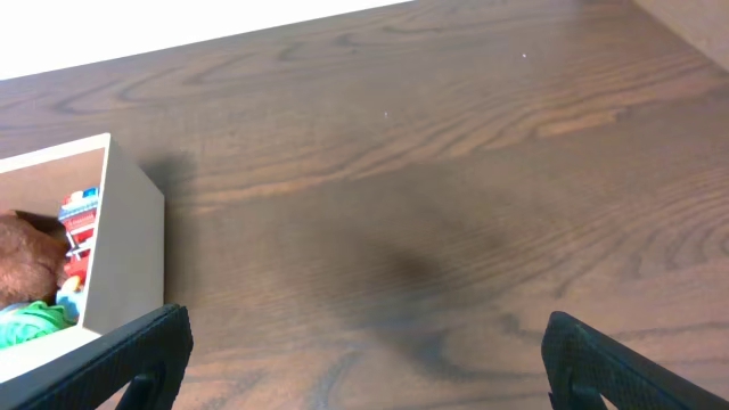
Q: Is the green round toy near (31, 322) still farther away than 29 cm along the line the tool tip is pointing?
A: no
Q: Question for the scene: gripper goes 10 cm ahead in its facing direction — is the brown plush toy near (31, 252) still beyond it?
A: yes
Q: On which side, left or right, of the fingers is the brown plush toy near (31, 252)?
A: left
